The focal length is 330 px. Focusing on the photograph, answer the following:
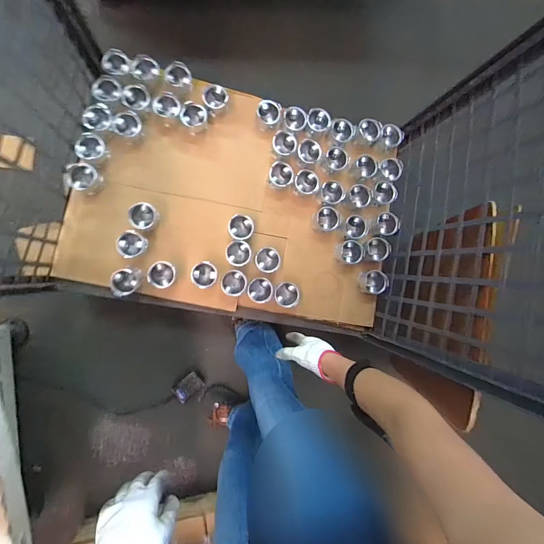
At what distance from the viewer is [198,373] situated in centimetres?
125.6

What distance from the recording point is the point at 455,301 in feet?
2.707

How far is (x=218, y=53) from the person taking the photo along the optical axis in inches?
50.30

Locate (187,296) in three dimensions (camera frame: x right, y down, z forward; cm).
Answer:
(-27.2, 7.4, 105.8)

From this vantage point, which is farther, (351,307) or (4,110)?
(351,307)

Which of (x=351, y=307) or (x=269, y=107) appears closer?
(x=269, y=107)

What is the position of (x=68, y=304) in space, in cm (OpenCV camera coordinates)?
(-74.6, 11.6, 120.2)

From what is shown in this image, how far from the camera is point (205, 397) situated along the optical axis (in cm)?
124.8

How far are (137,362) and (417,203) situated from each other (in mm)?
1126

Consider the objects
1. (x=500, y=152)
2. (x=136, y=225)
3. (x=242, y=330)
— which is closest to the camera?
(x=500, y=152)

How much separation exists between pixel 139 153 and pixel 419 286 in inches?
36.92

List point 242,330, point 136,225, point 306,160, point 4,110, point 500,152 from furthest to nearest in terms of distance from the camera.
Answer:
point 242,330, point 306,160, point 136,225, point 500,152, point 4,110

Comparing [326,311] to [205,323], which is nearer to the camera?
[326,311]

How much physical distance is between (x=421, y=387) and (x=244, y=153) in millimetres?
875

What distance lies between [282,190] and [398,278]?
1.527 ft

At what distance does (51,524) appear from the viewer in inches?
43.67

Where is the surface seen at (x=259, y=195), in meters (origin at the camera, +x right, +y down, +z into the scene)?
(-0.043, -0.252, 1.070)

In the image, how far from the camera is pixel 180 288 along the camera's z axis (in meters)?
1.051

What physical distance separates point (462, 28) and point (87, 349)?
80.92 inches

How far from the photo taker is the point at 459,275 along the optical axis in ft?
2.701

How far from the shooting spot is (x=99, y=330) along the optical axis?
1242mm

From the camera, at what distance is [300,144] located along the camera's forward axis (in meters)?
1.028

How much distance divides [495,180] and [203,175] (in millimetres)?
786
